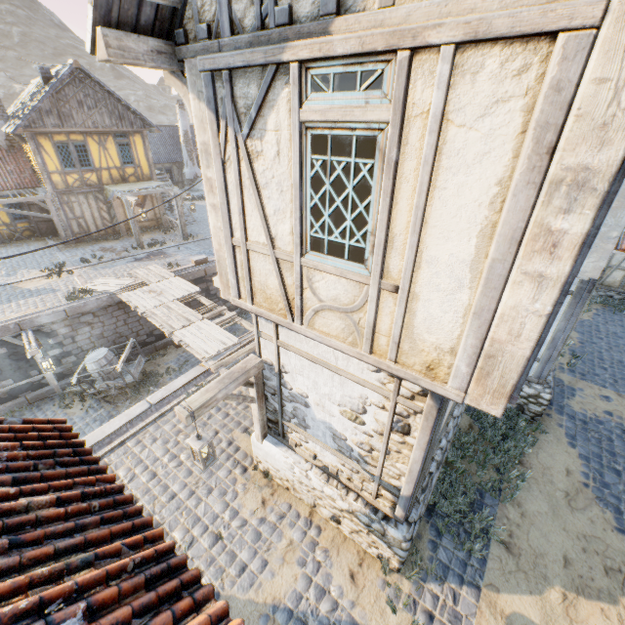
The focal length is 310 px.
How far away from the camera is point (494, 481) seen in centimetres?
659

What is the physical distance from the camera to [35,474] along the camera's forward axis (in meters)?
3.00

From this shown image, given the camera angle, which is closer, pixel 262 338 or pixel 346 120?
pixel 346 120

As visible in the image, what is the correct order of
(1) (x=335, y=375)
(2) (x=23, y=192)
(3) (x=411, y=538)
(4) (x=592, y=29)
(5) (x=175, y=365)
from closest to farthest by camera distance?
(4) (x=592, y=29) → (1) (x=335, y=375) → (3) (x=411, y=538) → (5) (x=175, y=365) → (2) (x=23, y=192)

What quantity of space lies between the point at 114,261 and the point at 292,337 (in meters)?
16.1

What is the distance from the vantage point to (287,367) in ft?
16.7

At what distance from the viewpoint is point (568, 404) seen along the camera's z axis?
8.44 m

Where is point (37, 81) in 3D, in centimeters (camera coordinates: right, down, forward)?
(-1946, -1635, 2212)

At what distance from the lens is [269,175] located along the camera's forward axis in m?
3.45

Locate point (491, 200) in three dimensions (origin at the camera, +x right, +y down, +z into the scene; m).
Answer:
(1.33, -0.83, 2.33)

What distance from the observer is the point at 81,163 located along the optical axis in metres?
17.7

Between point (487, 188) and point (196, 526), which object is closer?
point (487, 188)

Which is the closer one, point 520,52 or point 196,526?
point 520,52

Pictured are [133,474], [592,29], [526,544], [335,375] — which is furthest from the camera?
[133,474]

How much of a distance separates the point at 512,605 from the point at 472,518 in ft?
4.02

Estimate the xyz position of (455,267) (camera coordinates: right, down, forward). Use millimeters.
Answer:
(1227, -389, 2680)

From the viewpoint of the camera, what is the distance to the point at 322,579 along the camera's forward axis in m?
5.14

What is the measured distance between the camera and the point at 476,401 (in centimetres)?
310

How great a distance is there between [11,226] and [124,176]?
7352 millimetres

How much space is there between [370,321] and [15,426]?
4184mm

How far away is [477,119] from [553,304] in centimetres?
146

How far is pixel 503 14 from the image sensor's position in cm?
186

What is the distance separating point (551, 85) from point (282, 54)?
2.11m
